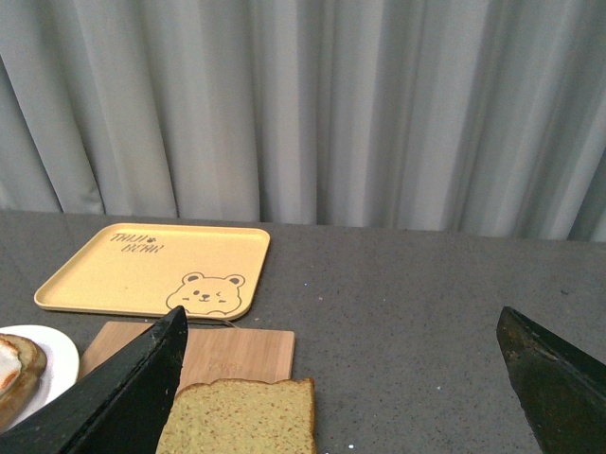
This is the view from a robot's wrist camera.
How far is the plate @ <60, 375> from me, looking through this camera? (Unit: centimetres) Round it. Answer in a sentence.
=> I'd estimate 39 cm.
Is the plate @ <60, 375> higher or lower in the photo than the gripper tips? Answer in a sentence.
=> The plate @ <60, 375> is lower in the photo.
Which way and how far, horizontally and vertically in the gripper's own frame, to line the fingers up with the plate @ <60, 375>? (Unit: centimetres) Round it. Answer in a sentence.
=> To line the gripper up with the plate @ <60, 375> in its own frame, it should move 27 cm left and 26 cm down.
